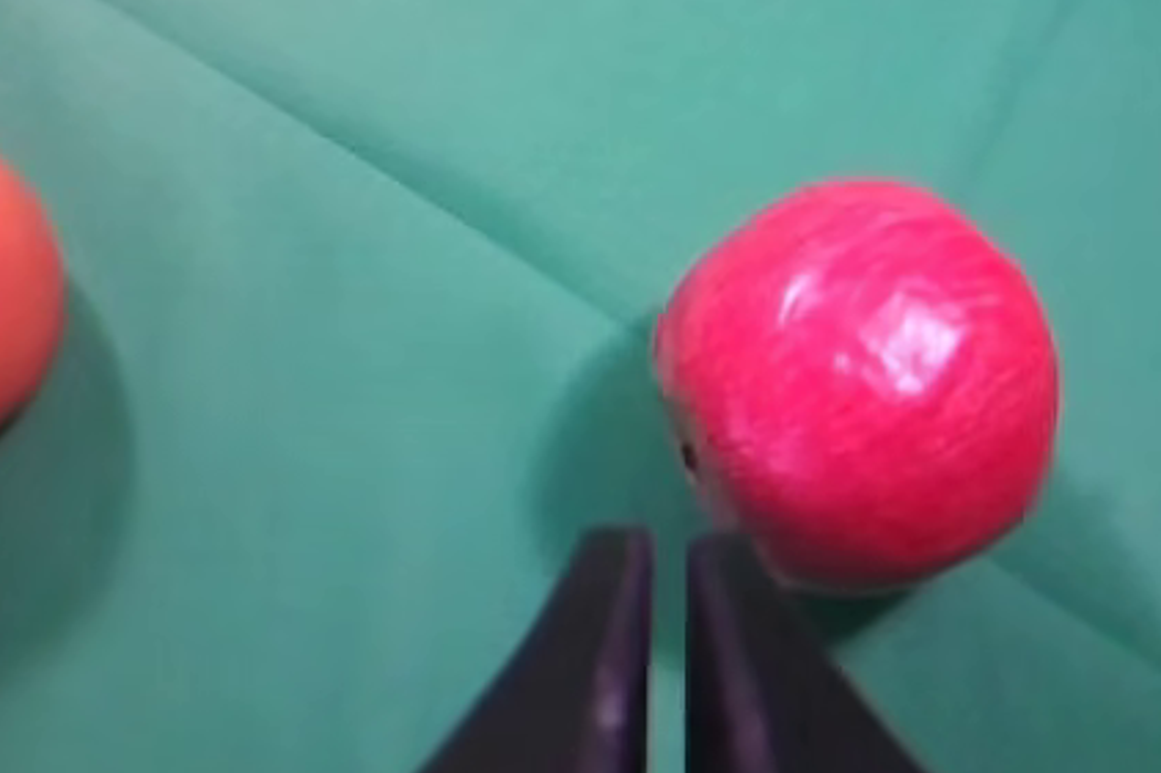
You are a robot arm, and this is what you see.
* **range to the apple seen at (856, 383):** 22.5 cm
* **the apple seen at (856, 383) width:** 6.8 cm
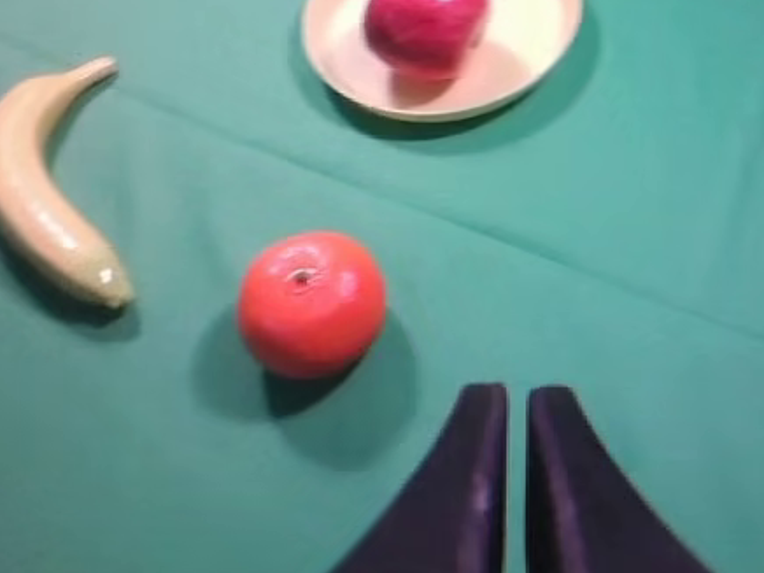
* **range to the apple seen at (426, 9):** 50.3 cm
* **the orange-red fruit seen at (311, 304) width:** 7.1 cm
